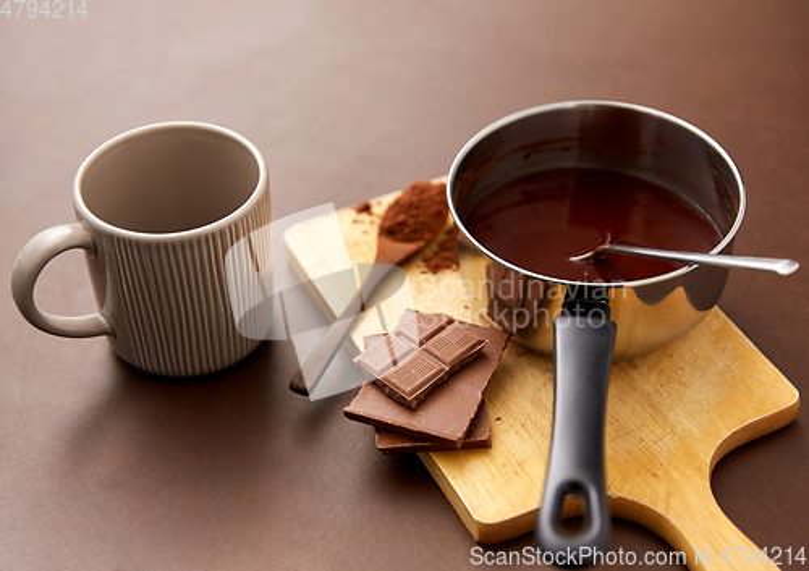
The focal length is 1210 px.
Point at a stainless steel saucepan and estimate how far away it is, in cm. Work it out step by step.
Position in the image: (592, 304)
Opposite edges: (576, 560), (605, 104)
Size in the image = √((605 − 576)² + (560 − 104)²) = 457 px
Physical size ≈ 23.3 cm
Depth = focal length × physical size / size in the image = 1210 × 23.3 / 457 = 61.7 cm
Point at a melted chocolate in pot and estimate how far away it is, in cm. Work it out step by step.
Position in the image: (588, 220)
Opposite edges: (465, 220), (720, 233)
Size in the image = √((720 − 465)² + (233 − 220)²) = 255 px
Physical size ≈ 14.5 cm
Depth = focal length × physical size / size in the image = 1210 × 14.5 / 255 = 68.8 cm
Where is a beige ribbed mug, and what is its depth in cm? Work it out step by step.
Position in the image: (160, 246)
Opposite edges: (118, 353), (209, 126)
Size in the image = √((209 − 118)² + (353 − 126)²) = 245 px
Physical size ≈ 12.8 cm
Depth = focal length × physical size / size in the image = 1210 × 12.8 / 245 = 63.2 cm
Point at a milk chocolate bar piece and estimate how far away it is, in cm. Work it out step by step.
Position in the image: (440, 401)
Opposite edges: (351, 419), (502, 355)
Size in the image = √((502 − 351)² + (419 − 355)²) = 164 px
Physical size ≈ 8.2 cm
Depth = focal length × physical size / size in the image = 1210 × 8.2 / 164 = 60.5 cm
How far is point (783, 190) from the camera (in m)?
0.779
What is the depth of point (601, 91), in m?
0.890
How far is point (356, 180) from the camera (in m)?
0.814
